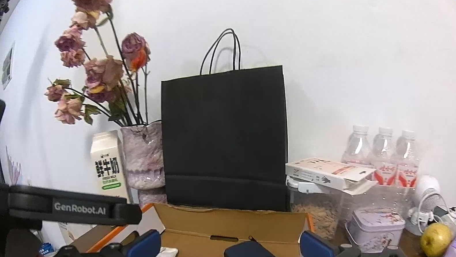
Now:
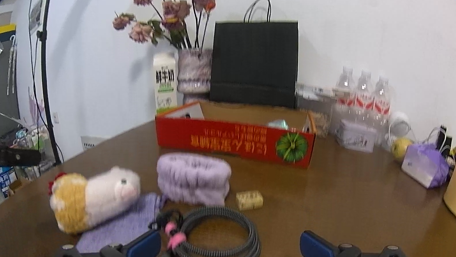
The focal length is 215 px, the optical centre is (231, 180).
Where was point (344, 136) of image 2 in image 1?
[360, 240]
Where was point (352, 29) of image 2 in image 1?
[360, 64]
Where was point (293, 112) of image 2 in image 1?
[285, 215]
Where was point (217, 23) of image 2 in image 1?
[163, 82]
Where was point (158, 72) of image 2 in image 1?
[98, 163]
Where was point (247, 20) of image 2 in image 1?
[207, 69]
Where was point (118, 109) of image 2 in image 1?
[81, 188]
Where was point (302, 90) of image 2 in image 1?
[296, 178]
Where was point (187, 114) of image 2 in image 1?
[134, 232]
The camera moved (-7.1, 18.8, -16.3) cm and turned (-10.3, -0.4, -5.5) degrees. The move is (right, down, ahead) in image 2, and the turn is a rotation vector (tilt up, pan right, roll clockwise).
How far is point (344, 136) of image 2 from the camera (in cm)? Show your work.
In image 1: (360, 240)
Lens distortion: too large to triangulate
Depth ≈ 50.7 cm
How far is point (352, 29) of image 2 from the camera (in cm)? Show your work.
In image 1: (360, 64)
Lens distortion: too large to triangulate
Depth ≈ 46.1 cm
